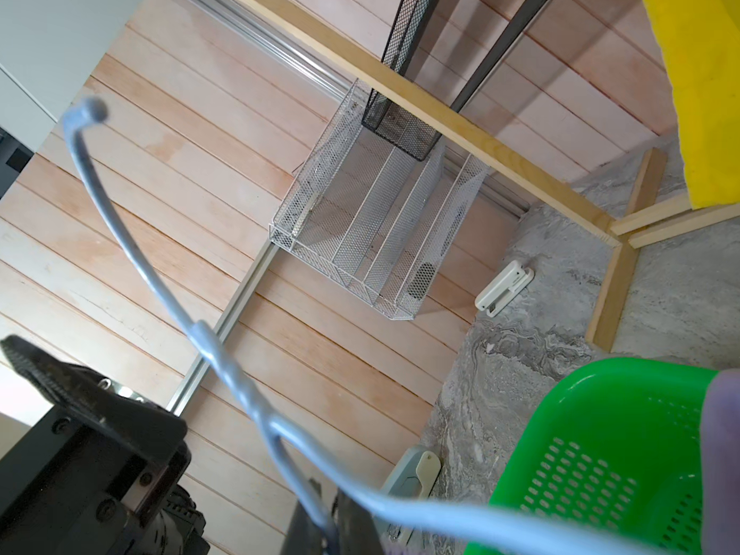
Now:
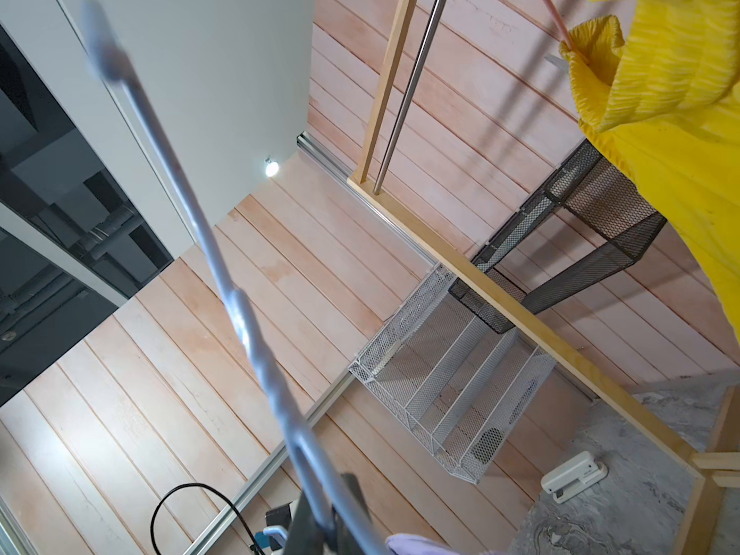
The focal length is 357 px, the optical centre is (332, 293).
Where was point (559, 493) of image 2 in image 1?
[492, 307]
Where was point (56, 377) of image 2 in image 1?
out of view
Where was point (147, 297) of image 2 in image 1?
[9, 210]
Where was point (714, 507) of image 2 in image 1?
[629, 268]
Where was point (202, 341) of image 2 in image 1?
[94, 247]
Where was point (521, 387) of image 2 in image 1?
[450, 216]
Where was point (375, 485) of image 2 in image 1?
[320, 350]
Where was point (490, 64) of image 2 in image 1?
out of view
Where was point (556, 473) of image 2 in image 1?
[487, 290]
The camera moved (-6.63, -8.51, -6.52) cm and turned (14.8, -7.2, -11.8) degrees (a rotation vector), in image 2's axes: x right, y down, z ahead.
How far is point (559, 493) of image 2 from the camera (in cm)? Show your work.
Match in image 1: (492, 307)
Lens distortion: small, but non-square pixels can throw off triangulation
Estimated depth ≈ 65.5 cm
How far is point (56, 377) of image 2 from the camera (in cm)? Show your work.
Match in image 1: out of view, so can't triangulate
Estimated depth ≈ 79.2 cm
